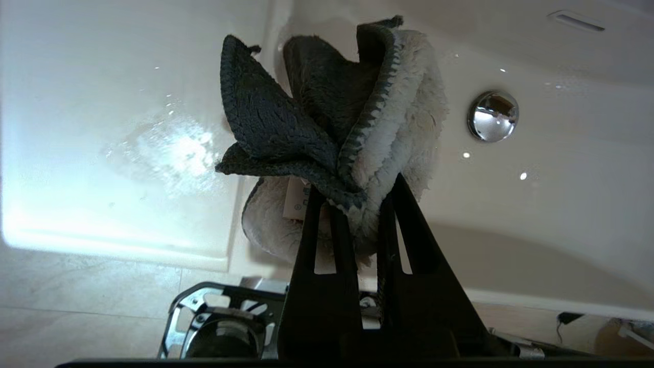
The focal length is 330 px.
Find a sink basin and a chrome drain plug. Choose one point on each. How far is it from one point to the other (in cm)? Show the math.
Sink basin: pixel (552, 194), depth ≈ 47.7 cm
Chrome drain plug: pixel (493, 116), depth ≈ 43.1 cm
Difference across the image ≈ 15.0 cm
Depth difference = 47.7 − 43.1 = 4.6 cm
Total distance = √(difference across the image² + depth difference²) = √(15.0² + 4.6²) = 15.7 cm
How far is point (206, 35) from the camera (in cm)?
33.2
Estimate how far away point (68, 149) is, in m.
0.328
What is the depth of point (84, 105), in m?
0.324
